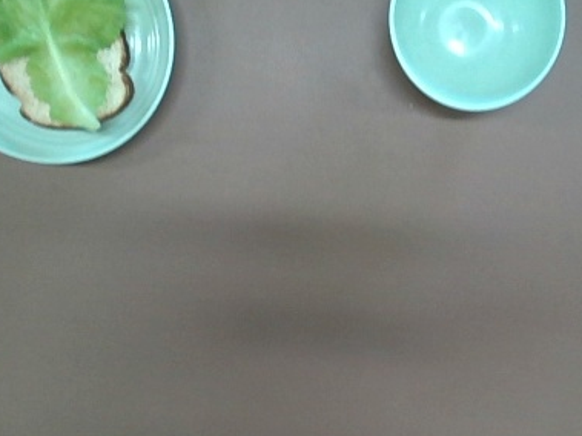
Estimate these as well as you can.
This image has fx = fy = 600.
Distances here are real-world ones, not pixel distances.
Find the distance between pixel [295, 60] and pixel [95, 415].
36.7 centimetres
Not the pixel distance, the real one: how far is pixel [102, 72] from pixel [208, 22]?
9.4 centimetres
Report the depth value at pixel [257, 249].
52.8 centimetres
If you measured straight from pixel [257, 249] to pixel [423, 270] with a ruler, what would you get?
14.8 centimetres
